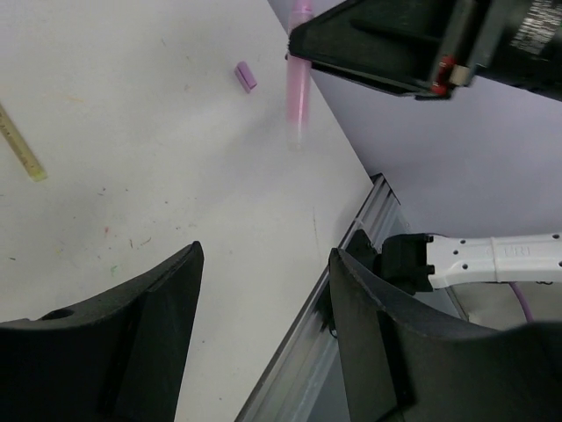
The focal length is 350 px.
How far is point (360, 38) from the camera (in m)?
0.180
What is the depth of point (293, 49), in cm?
18.5
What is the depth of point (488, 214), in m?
0.715
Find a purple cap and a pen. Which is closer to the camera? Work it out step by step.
Purple cap: pixel (242, 72), depth ≈ 51.6 cm
Pen: pixel (301, 13), depth ≈ 18.6 cm
Compare the depths: 18.6 < 51.6
Answer: pen
